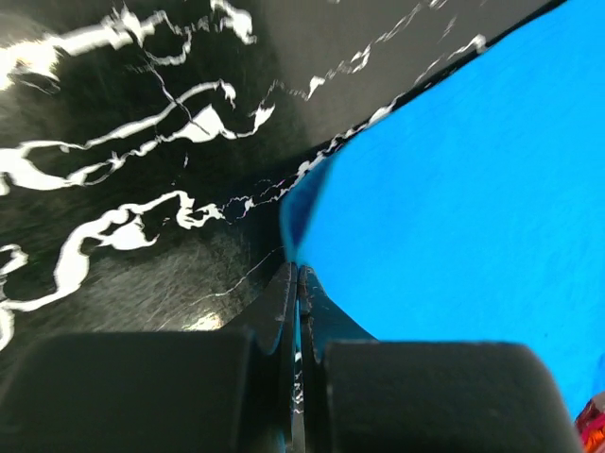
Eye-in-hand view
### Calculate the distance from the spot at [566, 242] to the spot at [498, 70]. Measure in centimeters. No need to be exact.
23 cm

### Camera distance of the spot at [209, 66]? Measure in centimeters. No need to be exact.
16 cm

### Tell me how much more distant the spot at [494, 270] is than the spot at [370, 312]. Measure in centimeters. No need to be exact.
7 cm

